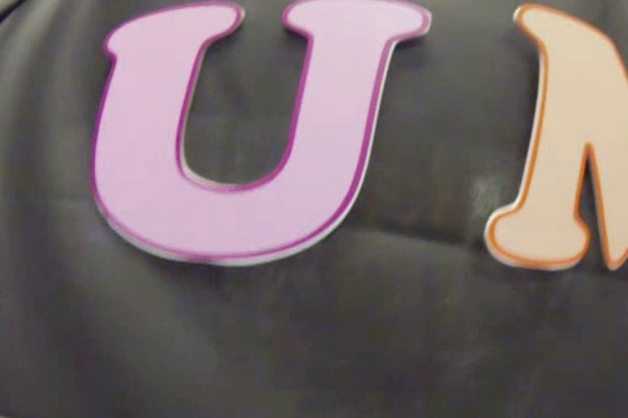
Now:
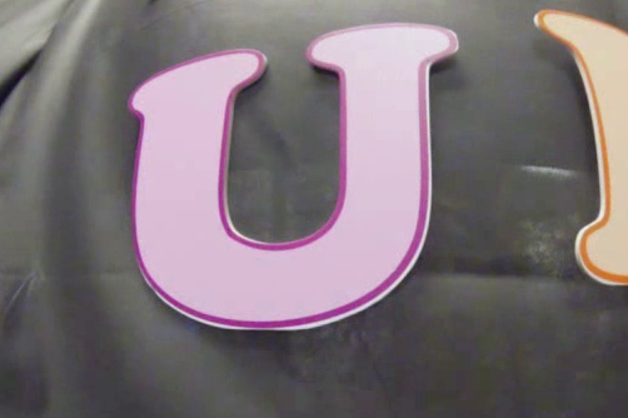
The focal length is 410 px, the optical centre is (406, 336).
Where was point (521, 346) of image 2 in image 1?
[422, 301]
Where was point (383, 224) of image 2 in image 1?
[320, 181]
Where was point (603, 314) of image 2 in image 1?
[505, 287]
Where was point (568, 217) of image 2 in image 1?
[489, 197]
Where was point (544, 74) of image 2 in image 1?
[507, 64]
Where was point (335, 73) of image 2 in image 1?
[305, 37]
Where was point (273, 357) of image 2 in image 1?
[208, 286]
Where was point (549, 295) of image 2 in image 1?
[458, 263]
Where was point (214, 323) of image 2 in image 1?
[157, 251]
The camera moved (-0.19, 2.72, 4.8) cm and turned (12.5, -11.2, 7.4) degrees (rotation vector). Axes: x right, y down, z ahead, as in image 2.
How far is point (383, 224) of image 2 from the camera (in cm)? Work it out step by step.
In image 1: (320, 181)
Lens distortion: too large to triangulate
Depth by eye ≈ 28.0 cm
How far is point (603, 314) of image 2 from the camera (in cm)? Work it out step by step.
In image 1: (505, 287)
Lens distortion: too large to triangulate
Depth by eye ≈ 29.5 cm
